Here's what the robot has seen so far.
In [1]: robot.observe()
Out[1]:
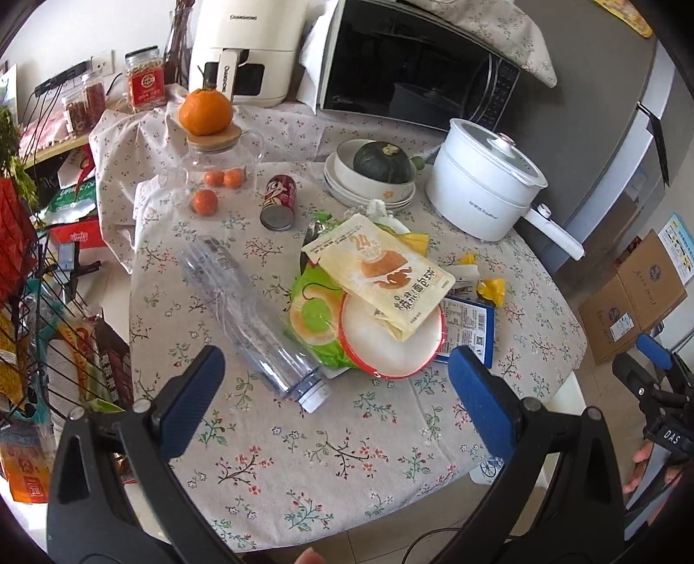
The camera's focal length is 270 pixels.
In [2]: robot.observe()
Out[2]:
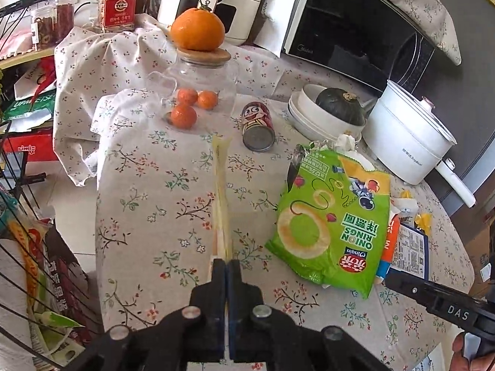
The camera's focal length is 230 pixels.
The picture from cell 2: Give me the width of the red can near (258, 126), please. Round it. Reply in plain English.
Best guess: 0.05 meters.
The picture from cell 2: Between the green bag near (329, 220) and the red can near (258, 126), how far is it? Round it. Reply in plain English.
Looks like 0.17 meters.
